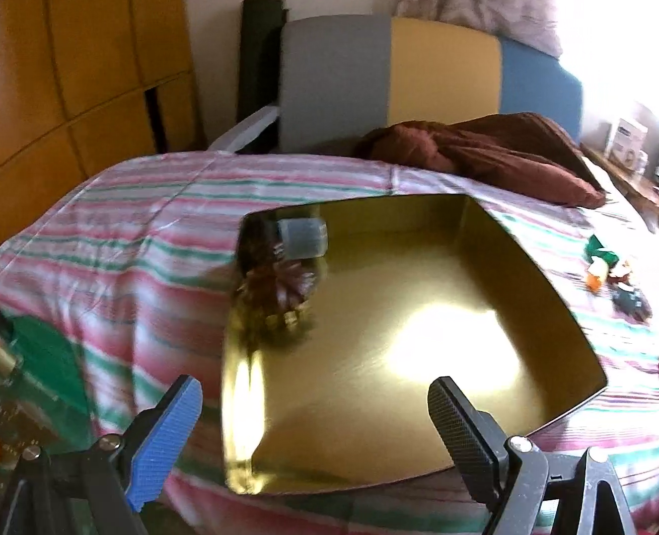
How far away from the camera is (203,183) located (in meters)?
0.496

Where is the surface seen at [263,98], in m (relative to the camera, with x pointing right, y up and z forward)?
(-0.244, 0.651, 1.040)

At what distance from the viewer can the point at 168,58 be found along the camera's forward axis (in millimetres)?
932

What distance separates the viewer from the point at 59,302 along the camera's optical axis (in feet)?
0.926

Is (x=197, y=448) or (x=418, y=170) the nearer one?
(x=197, y=448)

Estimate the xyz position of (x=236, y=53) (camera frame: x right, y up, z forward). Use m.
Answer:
(-0.394, 0.965, 1.087)

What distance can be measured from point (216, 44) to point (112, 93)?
22.96 inches

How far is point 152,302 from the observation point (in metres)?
0.284

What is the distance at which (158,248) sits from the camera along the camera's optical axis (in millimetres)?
356

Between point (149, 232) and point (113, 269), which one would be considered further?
point (149, 232)

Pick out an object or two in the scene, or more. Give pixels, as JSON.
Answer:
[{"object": "clear container", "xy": [303, 237]}]

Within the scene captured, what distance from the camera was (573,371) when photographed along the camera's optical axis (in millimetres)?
195

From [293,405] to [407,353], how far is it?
0.342ft

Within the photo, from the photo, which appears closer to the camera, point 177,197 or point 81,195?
point 177,197

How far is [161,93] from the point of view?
3.118 ft

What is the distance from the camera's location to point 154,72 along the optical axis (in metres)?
0.881

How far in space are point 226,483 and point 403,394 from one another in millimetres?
149

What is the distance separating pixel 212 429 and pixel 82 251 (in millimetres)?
369
